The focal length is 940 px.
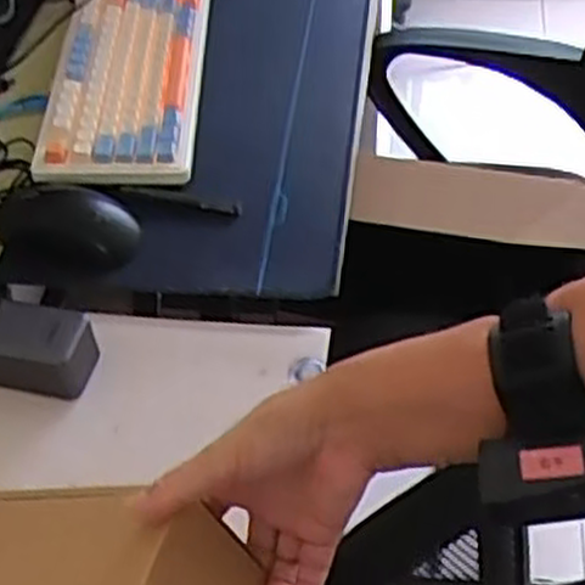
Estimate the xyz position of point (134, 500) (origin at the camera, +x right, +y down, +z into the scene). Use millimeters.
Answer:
(-76, 100, 443)

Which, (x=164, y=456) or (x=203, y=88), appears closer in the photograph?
(x=164, y=456)

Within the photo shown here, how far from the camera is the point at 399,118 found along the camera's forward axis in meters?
1.332

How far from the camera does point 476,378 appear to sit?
416 mm

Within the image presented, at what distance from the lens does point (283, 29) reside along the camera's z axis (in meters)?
1.097

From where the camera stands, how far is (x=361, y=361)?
440 mm

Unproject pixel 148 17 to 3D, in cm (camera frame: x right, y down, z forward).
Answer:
(-15.4, -29.4, 101.7)

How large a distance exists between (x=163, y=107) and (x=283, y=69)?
0.184 meters

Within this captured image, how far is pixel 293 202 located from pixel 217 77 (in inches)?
8.15

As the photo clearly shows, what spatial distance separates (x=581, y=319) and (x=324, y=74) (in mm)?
719

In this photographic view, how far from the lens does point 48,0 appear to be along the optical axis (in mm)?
1100

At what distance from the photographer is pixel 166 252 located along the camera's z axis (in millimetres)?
811

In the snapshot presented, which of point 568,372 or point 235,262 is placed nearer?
point 568,372

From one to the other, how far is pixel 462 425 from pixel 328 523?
0.097m

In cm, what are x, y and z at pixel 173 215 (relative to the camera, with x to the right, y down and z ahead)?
(-10.7, -6.9, 84.3)

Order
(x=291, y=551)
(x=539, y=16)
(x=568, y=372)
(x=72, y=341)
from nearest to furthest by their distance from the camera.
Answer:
(x=568, y=372), (x=291, y=551), (x=72, y=341), (x=539, y=16)

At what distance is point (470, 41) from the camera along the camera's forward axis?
4.162ft

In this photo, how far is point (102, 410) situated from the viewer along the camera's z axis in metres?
0.725

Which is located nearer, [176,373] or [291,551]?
[291,551]

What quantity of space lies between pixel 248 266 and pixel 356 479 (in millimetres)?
352

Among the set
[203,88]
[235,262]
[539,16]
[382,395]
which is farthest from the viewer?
[539,16]

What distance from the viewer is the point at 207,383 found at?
74.1 cm

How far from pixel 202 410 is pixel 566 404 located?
39.0 cm
